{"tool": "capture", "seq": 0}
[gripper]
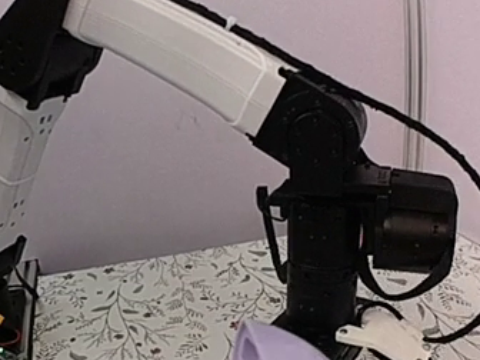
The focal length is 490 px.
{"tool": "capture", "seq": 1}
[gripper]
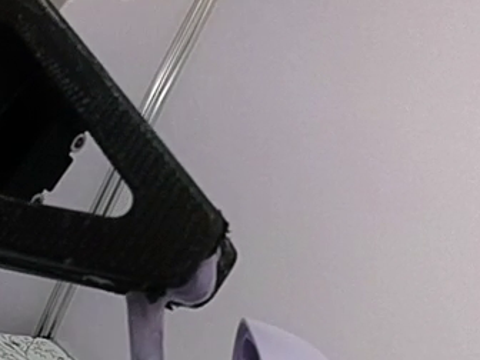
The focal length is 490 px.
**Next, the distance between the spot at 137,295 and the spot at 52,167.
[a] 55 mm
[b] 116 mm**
a

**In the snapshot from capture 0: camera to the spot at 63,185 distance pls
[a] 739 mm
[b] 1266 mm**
a

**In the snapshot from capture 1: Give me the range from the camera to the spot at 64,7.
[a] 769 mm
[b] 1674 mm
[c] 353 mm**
a

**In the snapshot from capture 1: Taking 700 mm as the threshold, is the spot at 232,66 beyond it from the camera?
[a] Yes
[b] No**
a

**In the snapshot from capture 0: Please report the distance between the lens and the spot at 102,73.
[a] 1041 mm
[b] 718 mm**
b

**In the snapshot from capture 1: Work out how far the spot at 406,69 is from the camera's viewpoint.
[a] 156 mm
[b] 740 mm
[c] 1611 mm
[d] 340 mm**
b

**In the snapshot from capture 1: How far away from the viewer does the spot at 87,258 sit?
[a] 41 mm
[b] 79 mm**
b

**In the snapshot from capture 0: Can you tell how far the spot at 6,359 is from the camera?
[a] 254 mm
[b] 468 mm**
b

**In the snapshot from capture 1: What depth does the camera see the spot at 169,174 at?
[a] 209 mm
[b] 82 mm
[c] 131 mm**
b

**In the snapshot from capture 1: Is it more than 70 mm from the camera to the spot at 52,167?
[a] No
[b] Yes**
b

